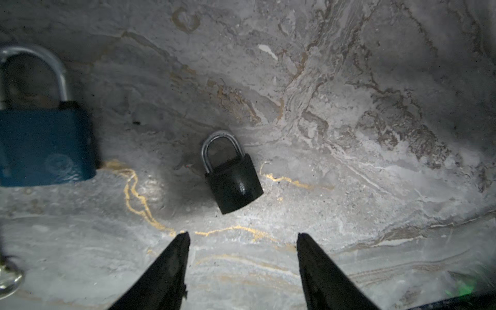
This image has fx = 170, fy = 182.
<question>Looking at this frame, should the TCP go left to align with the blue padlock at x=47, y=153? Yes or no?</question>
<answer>Yes</answer>
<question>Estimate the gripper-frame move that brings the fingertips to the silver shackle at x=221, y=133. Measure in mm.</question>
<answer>Left by 14 mm, up by 42 mm and forward by 45 mm</answer>
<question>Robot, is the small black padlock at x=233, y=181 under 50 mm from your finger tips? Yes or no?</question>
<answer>Yes</answer>
